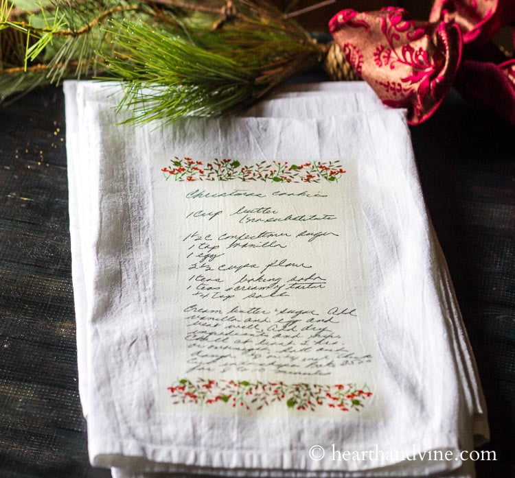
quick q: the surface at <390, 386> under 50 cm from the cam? no
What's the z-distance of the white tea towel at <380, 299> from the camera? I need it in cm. approx. 83.3 cm
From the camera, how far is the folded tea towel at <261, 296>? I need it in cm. approx. 82.9 cm
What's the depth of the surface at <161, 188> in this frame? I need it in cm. approx. 88.2 cm
